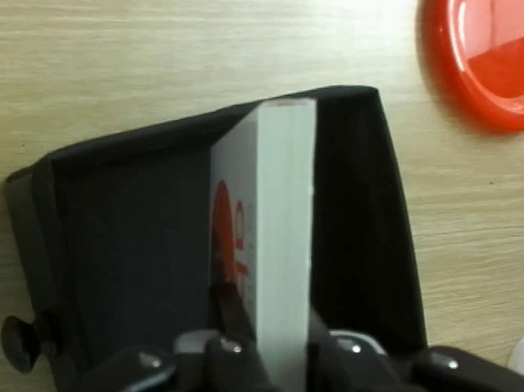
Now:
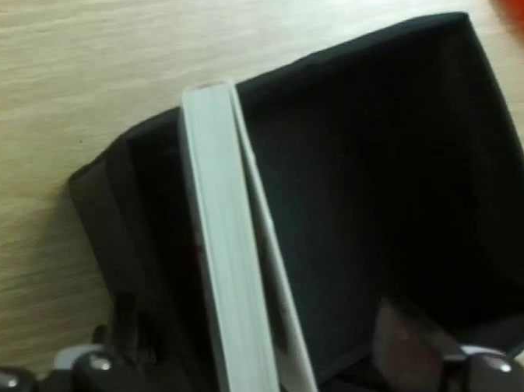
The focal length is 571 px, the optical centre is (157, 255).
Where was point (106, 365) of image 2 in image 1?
on the gripper
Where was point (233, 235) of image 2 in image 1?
moved
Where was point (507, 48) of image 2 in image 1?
[430, 115]
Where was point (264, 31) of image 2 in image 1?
[209, 69]
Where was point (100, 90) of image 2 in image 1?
[48, 101]
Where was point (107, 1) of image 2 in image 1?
[67, 21]
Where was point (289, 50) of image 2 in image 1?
[230, 89]
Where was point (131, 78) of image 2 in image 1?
[80, 94]
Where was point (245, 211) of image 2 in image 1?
moved
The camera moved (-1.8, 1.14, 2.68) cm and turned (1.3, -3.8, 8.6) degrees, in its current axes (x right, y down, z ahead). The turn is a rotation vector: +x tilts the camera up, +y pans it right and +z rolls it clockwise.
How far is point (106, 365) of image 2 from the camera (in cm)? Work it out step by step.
Same point in image 1: it moves with the camera, so can't triangulate
Depth ≈ 11.9 cm
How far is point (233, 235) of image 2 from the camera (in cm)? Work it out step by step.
Same point in image 1: it moved, so can't triangulate
Depth ≈ 13.6 cm
